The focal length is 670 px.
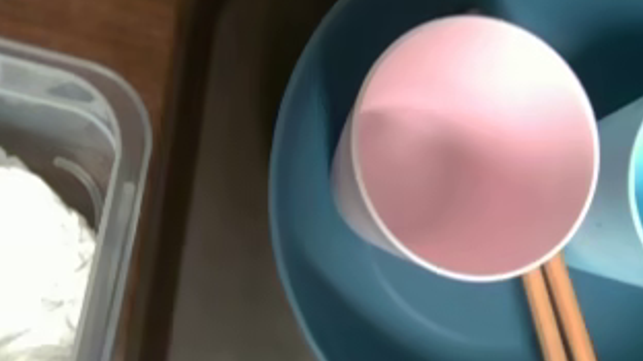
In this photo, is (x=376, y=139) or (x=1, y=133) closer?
(x=1, y=133)

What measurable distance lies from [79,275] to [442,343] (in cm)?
14.5

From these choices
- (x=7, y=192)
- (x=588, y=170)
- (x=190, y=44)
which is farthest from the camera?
(x=190, y=44)

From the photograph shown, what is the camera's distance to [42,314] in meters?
0.226

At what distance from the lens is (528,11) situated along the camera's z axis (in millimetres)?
284

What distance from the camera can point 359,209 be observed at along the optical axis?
0.207m

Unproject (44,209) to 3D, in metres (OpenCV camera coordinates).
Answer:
(-0.096, 0.010, 0.228)

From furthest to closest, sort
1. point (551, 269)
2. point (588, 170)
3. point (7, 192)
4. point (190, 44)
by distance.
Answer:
1. point (190, 44)
2. point (551, 269)
3. point (7, 192)
4. point (588, 170)

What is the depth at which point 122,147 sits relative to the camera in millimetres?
166

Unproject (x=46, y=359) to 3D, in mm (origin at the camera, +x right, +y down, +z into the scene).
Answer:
(-96, 62, 227)

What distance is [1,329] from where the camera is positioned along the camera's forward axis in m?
0.222

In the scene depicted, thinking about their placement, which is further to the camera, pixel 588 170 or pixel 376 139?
pixel 376 139

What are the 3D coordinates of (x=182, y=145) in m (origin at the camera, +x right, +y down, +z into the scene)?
(-0.055, -0.014, 0.264)

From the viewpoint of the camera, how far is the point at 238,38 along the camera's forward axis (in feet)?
0.901

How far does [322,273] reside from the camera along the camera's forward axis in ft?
0.856

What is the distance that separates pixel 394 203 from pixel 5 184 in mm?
144

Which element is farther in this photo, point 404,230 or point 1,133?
point 404,230

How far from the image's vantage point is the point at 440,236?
9.60 inches

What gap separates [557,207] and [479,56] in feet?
0.169

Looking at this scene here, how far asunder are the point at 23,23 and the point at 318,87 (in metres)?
0.118

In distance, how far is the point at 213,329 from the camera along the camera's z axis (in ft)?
0.852

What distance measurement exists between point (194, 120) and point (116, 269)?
110 millimetres

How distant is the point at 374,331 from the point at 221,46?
129 mm
